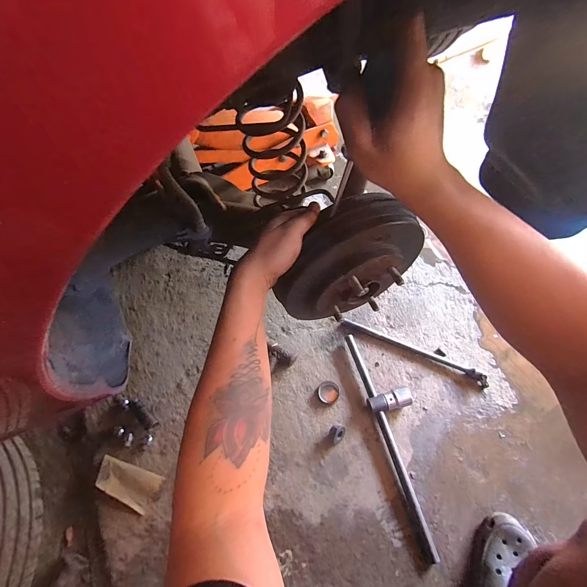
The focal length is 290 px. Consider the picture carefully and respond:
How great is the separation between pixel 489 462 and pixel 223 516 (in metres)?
0.659

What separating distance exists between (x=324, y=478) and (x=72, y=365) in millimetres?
525

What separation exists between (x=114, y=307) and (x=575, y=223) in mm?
711

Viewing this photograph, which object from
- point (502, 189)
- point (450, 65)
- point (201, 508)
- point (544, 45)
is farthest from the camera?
point (450, 65)

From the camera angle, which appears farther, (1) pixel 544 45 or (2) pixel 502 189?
(2) pixel 502 189

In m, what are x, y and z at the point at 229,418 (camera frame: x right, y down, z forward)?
(-0.059, 0.115, 0.272)

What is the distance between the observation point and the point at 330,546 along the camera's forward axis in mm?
575

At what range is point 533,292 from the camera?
0.263 meters

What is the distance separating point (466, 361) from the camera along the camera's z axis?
748mm

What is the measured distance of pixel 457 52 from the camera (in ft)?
4.648

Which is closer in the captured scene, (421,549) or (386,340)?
(421,549)

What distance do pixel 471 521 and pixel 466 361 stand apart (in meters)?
0.335

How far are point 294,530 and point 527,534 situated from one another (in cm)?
42.4

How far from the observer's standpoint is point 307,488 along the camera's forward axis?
61.9 cm

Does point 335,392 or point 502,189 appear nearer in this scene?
point 502,189

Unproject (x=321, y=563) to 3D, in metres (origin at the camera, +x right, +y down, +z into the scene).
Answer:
(0.053, 0.515, 0.563)

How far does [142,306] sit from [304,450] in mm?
565

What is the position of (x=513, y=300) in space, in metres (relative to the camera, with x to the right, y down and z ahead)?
(0.207, 0.007, 0.277)

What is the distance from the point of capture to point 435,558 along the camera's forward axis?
0.549m

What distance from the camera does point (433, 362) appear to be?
29.42 inches

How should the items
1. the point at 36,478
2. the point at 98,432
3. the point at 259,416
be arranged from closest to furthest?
the point at 259,416, the point at 36,478, the point at 98,432

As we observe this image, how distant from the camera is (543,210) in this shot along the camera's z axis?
18.93 inches

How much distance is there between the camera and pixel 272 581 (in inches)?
8.36
